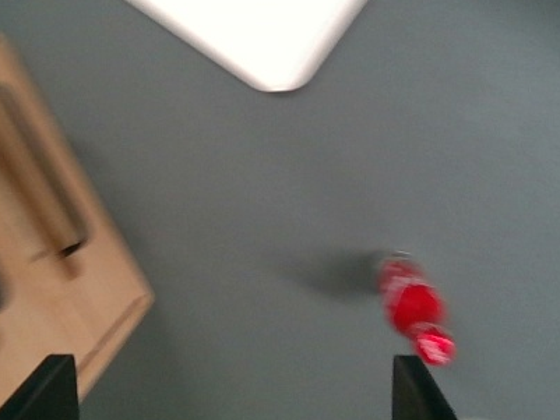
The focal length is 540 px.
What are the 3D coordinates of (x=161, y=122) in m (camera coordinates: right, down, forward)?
(-0.132, -0.098, 0.588)

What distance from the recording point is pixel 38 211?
0.465 metres

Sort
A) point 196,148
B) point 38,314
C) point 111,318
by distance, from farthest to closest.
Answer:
point 196,148
point 111,318
point 38,314

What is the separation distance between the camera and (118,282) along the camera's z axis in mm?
564

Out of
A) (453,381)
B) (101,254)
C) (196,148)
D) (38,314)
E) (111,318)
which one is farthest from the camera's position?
(453,381)

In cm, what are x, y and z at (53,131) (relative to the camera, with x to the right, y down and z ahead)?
(-25.1, -8.7, 58.4)

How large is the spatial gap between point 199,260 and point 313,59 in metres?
0.259

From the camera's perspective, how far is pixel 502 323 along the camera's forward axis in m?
0.623

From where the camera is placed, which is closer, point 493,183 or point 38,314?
point 38,314

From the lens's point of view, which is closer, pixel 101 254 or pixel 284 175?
pixel 101 254

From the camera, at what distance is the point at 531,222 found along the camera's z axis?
59.5 cm

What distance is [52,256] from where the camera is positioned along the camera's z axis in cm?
46.5

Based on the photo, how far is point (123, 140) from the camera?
1.946 ft

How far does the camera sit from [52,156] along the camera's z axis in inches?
21.98

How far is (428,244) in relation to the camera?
606 mm

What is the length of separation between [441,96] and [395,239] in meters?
0.162

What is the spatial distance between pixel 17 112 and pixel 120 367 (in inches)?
12.91

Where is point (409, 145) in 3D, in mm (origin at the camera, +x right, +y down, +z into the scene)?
(140, -70, 583)

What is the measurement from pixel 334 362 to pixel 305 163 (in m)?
0.237

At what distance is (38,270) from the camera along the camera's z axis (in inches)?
17.12

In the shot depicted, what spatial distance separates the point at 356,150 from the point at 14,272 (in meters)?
0.357

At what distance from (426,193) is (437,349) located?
0.631 ft

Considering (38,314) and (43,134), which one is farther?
(43,134)
